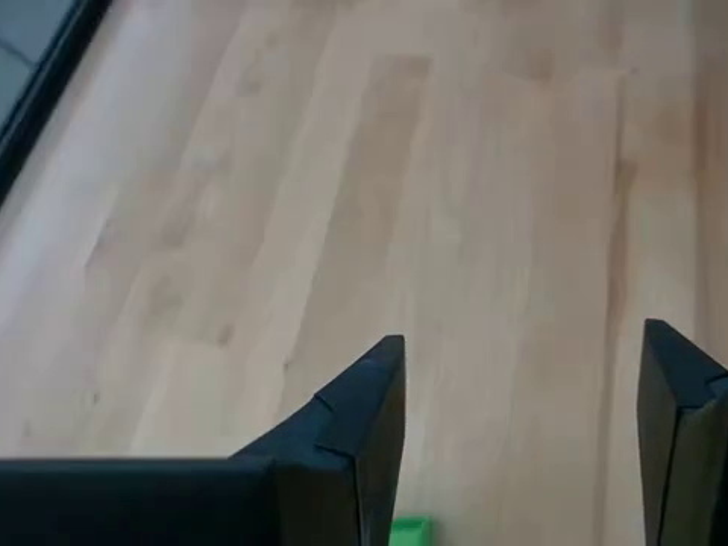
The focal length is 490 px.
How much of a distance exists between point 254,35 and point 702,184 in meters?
0.36

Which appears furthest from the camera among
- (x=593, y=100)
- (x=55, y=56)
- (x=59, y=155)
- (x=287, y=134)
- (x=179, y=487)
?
(x=55, y=56)

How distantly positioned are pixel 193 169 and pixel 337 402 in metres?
0.35

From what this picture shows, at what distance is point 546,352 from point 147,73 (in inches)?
15.90

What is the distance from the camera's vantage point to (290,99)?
0.39 meters

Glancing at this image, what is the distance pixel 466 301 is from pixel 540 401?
2.74 inches

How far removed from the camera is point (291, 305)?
31.5 cm

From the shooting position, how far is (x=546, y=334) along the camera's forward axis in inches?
10.38

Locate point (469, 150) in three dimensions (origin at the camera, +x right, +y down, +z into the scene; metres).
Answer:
(0.071, -0.081, 0.323)

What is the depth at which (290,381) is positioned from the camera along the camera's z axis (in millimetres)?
296

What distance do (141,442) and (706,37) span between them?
44.6 centimetres

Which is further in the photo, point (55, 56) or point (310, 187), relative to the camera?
point (55, 56)

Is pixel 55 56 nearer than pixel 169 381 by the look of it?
No

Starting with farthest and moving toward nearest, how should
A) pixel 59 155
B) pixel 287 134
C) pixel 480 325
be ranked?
pixel 59 155 > pixel 287 134 > pixel 480 325

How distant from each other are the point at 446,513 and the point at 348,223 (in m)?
0.18

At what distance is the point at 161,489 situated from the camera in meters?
0.04

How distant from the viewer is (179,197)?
0.38 m

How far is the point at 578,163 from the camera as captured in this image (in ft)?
0.98

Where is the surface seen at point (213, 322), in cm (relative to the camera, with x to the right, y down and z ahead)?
(-9.6, 3.2, 32.6)

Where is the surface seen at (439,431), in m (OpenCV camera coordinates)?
(0.041, 0.086, 0.261)

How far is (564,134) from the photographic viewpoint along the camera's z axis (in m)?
0.31

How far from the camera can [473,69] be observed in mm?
349

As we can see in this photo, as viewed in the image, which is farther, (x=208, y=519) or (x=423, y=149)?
(x=423, y=149)
